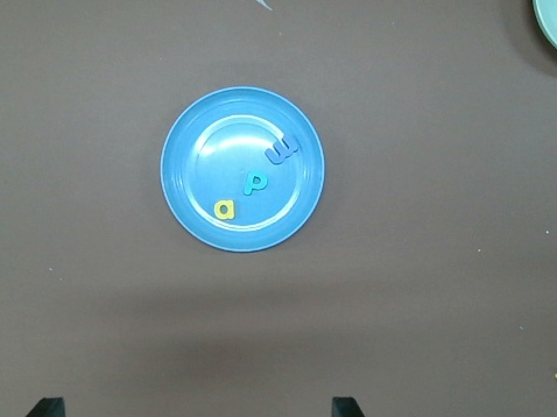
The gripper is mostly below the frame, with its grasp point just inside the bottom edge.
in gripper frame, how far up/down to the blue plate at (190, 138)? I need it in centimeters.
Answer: 14.8 cm up
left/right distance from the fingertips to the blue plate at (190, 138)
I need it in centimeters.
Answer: 3.7 cm left
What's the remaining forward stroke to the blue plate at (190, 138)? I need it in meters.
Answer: 0.401 m
